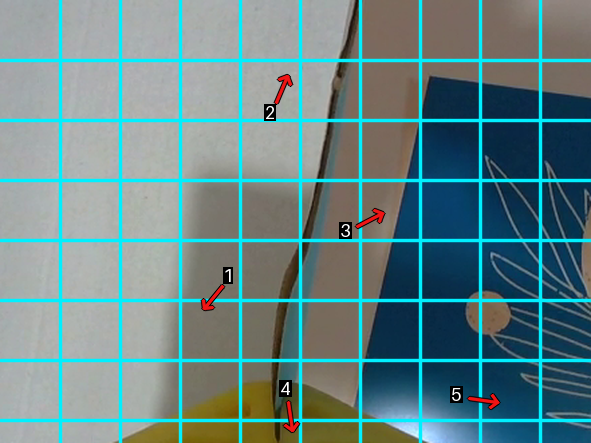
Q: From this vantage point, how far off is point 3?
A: approx. 18.5 inches
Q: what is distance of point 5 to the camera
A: approx. 17.3 inches
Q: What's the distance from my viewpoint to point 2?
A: approx. 18.9 inches
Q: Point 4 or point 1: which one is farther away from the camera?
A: point 1
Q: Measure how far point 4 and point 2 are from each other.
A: approx. 17.2 inches
